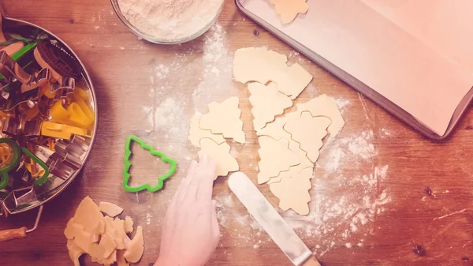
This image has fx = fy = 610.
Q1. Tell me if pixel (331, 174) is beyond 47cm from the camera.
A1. Yes.

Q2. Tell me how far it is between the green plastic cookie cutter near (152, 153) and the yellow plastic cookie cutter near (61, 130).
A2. 14.4cm.

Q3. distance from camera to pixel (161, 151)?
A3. 96.7cm.

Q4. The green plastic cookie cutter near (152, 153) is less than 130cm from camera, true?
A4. Yes.

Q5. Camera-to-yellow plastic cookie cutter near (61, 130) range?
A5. 91.1cm.

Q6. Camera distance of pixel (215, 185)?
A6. 96.1cm.

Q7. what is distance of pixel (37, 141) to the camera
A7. 92.8cm.

